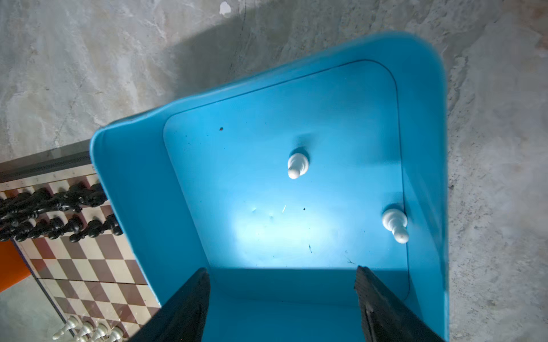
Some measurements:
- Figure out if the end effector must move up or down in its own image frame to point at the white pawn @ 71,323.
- down
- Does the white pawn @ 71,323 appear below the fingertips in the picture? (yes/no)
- yes
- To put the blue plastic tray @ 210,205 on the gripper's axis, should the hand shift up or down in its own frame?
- down
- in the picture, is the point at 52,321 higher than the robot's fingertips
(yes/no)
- no
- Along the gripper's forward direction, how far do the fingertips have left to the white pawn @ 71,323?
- 10 centimeters
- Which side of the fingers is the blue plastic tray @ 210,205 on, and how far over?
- 6 centimeters left
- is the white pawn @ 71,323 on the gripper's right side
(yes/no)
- no
